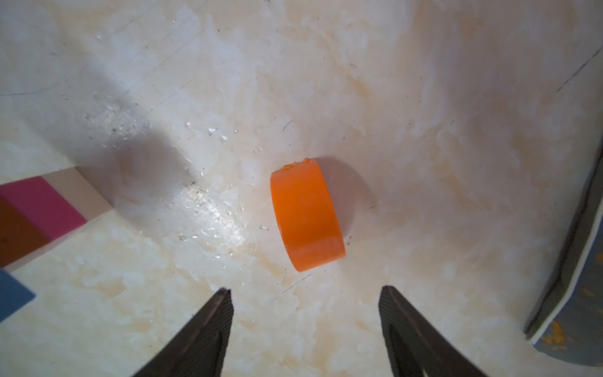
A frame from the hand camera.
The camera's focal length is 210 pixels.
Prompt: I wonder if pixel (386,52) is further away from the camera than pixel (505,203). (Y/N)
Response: N

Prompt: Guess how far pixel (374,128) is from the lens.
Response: 13.9 centimetres

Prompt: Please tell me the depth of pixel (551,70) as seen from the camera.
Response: 13.8 centimetres

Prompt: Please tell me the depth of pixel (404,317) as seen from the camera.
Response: 7.4 centimetres

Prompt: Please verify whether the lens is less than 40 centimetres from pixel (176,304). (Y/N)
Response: Y

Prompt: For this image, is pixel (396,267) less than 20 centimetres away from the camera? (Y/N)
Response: Y

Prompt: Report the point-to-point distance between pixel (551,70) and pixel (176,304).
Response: 30.6 centimetres

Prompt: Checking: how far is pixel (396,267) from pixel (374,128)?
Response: 10.6 centimetres

